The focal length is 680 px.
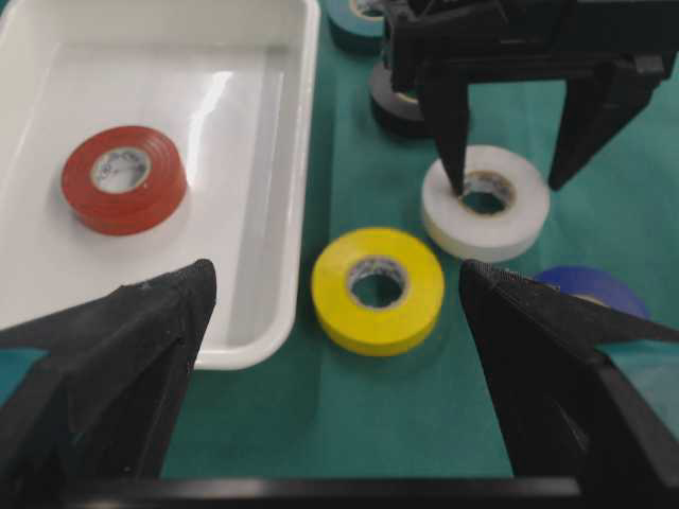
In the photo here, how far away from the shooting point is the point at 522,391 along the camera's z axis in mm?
132

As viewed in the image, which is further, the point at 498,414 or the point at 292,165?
the point at 292,165

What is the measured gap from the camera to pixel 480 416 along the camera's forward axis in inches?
14.13

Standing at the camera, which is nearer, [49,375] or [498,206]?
[49,375]

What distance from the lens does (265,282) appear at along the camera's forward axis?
400 mm

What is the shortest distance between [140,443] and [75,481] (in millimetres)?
34

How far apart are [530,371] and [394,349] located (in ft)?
0.815

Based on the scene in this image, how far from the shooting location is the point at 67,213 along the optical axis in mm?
433

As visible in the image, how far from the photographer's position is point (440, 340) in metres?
0.382

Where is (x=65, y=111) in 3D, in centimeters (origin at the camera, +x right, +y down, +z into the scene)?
(-18.9, -9.8, 48.1)

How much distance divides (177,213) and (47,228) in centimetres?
8.3

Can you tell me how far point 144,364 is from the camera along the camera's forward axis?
11.9 cm

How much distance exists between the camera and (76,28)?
50.9 cm

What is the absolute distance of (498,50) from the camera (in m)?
0.309

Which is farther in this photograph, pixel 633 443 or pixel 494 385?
pixel 494 385

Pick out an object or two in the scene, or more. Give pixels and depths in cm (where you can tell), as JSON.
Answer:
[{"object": "dark roll", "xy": [395, 101]}, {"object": "white roll", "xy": [487, 203], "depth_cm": 43.0}]

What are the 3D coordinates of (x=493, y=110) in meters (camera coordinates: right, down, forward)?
(0.115, -0.096, 0.472)

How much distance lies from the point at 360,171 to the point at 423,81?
0.438ft
